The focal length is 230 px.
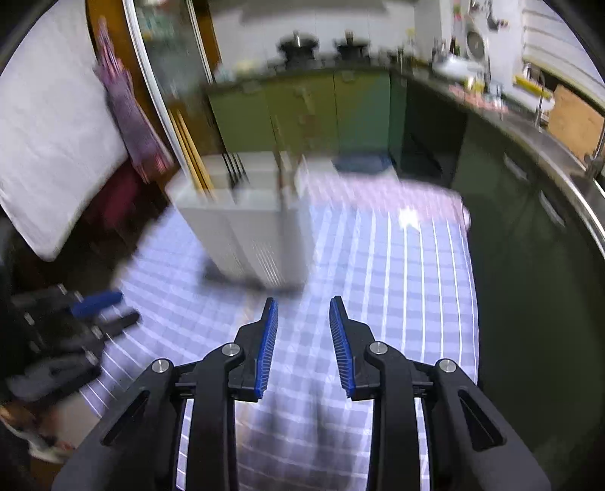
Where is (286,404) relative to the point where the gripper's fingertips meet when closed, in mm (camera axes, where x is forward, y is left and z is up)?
(89, 17, -137)

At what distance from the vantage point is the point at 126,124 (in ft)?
2.673

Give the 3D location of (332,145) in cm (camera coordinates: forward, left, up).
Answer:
(167.7, -24.7, 81.3)

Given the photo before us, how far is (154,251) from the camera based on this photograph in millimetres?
403

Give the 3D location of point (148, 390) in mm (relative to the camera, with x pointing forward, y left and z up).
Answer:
(53, 49, -46)

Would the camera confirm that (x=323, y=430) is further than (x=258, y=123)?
No

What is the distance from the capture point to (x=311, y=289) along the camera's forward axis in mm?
308

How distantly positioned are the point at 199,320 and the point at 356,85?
1635mm

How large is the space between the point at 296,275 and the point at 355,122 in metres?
1.612

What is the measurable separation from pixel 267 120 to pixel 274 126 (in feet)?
0.238

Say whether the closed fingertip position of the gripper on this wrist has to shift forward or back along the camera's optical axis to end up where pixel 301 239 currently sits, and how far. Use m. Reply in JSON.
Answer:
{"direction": "forward", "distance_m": 0.104}

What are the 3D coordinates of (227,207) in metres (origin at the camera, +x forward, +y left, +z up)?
(0.203, 0.067, 0.038)

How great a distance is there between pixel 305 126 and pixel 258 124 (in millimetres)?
350

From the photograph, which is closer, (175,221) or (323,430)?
(323,430)

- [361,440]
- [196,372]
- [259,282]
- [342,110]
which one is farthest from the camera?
[342,110]

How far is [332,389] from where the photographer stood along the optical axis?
225 mm

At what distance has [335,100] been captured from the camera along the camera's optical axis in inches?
53.66

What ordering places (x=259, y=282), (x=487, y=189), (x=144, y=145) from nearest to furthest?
(x=259, y=282) → (x=487, y=189) → (x=144, y=145)

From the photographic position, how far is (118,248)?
1.493 m

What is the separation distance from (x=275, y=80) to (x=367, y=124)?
28.96 inches

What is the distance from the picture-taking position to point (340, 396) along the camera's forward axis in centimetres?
21.8

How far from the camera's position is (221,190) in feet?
0.870

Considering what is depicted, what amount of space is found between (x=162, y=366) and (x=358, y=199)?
0.398m

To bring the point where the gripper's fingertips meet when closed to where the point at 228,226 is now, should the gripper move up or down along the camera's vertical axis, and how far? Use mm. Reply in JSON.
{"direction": "up", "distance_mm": 60}

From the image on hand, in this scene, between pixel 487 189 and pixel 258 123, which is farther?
pixel 258 123

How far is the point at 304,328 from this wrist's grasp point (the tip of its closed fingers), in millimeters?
158

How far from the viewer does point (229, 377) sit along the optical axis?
6.8 centimetres
